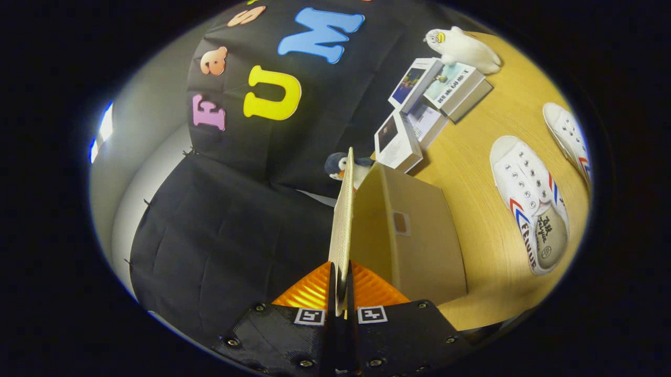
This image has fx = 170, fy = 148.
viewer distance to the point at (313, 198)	122.9 cm
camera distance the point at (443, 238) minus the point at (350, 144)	-65.6 cm
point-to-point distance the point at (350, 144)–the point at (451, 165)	64.9 cm
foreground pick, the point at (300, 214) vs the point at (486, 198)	the point at (486, 198)
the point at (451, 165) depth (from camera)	33.1 cm
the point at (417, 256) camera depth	19.9 cm
